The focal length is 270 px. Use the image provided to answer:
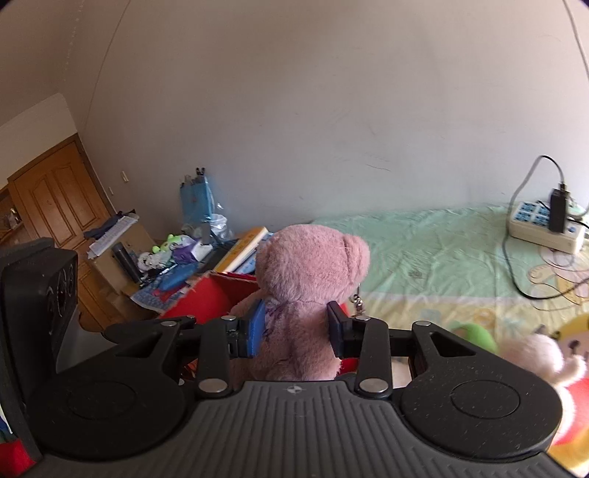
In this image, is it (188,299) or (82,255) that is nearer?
(188,299)

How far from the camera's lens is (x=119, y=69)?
0.988 m

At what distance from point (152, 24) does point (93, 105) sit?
1103 mm

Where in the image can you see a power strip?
[545, 228]

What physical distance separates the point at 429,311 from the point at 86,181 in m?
2.914

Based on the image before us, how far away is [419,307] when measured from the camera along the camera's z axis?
392mm

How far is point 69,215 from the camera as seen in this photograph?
6.409 feet

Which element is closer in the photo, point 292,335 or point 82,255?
point 292,335

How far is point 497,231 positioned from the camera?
436mm

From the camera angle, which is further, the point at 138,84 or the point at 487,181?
the point at 138,84

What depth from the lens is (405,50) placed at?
433mm

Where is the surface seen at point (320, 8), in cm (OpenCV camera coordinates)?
(5.5, -52.0, 45.6)

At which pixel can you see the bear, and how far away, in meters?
(309, 265), 0.129 meters

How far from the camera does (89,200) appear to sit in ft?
6.926

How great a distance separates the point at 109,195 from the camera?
2129mm

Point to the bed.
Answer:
(423, 250)

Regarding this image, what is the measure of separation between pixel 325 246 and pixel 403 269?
402mm

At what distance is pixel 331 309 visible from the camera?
12.3 cm

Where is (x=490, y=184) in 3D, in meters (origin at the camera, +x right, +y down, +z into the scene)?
(0.431, -0.120, 0.491)

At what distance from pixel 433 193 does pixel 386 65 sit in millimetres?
315
